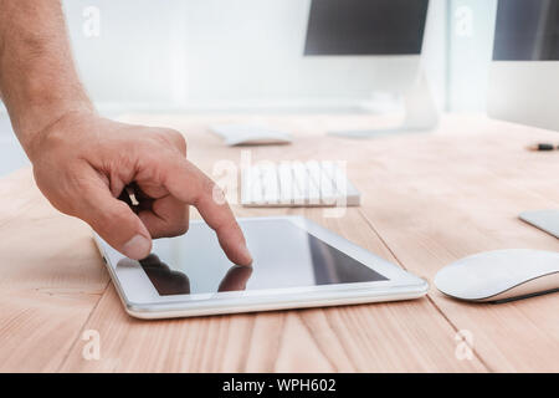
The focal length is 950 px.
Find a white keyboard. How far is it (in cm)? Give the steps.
Location: (297, 184)
Opposite edges: (241, 183), (354, 187)
Size in pixels = √((354 - 241)² + (187 - 183)²) = 113 px
Physical size ≈ 12.2 cm
Depth = focal length × physical size / size in pixels = 950 × 12.2 / 113 = 102.6 cm
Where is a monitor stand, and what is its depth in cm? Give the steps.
Location: (413, 113)
Opposite edges: (331, 134), (434, 100)
Size in pixels = √((434 - 331)² + (134 - 100)²) = 108 px
Physical size ≈ 20.0 cm
Depth = focal length × physical size / size in pixels = 950 × 20.0 / 108 = 175.9 cm
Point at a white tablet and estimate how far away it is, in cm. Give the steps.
Location: (260, 284)
Opposite edges: (111, 274), (421, 279)
Size in pixels = √((421 - 111)² + (279 - 274)²) = 310 px
Physical size ≈ 22.2 cm
Depth = focal length × physical size / size in pixels = 950 × 22.2 / 310 = 68.0 cm
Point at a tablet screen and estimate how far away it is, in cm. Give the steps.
Location: (265, 271)
Opposite edges: (140, 261), (384, 276)
Size in pixels = √((384 - 140)² + (276 - 261)²) = 244 px
Physical size ≈ 18.2 cm
Depth = focal length × physical size / size in pixels = 950 × 18.2 / 244 = 70.9 cm
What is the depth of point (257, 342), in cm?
59.2
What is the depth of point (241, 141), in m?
1.49
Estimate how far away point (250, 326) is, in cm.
61.3
